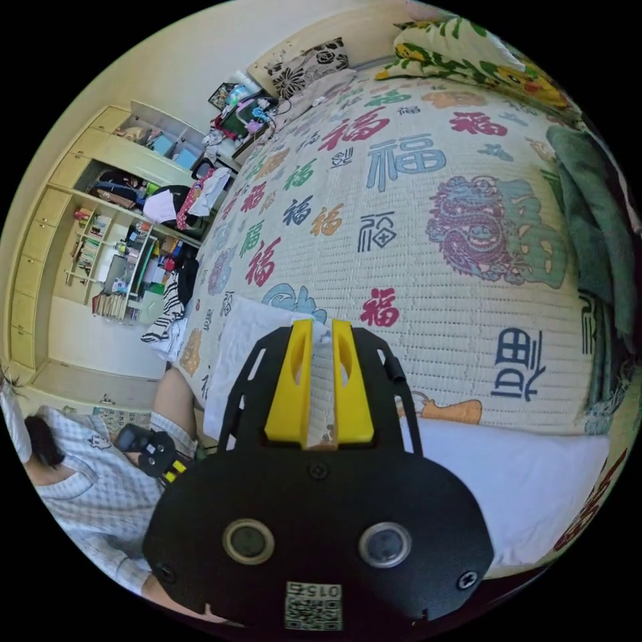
Operator: At what distance from the camera does the surface at (218, 303) appear? Tell me briefly.
Robot: 44.4 centimetres, roughly.
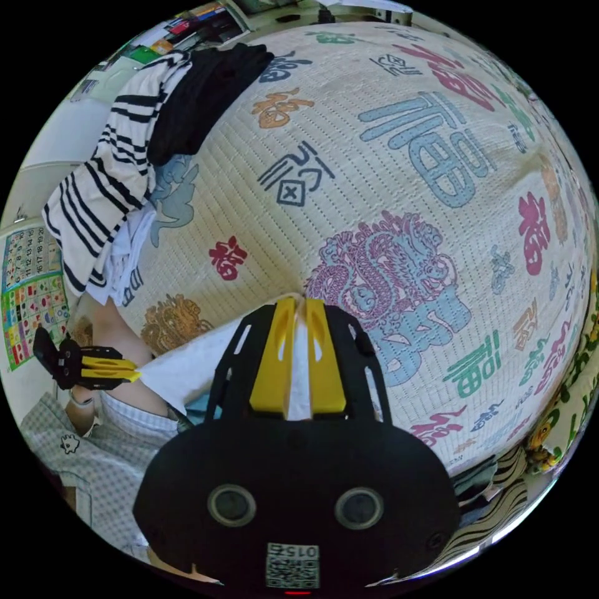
Operator: At what distance from the camera does the surface at (380, 303) appear? Tell me briefly.
Robot: 15.4 centimetres, roughly.
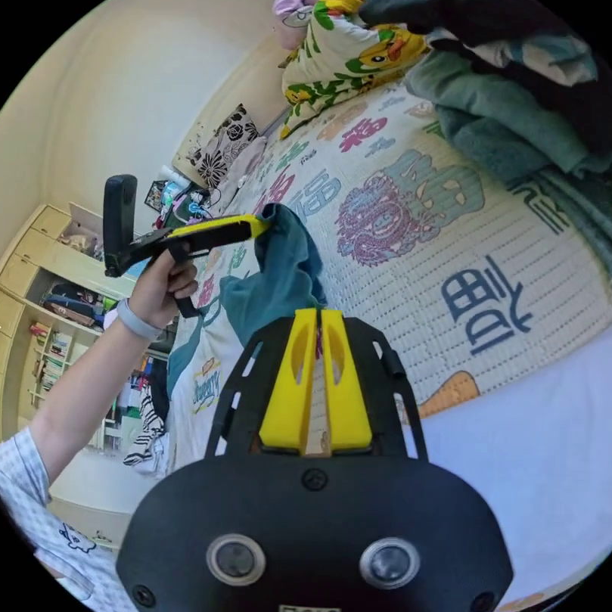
Operator: At what distance from the camera does the surface at (458, 234) appear? Tell me briefly.
Robot: 14.3 centimetres, roughly.
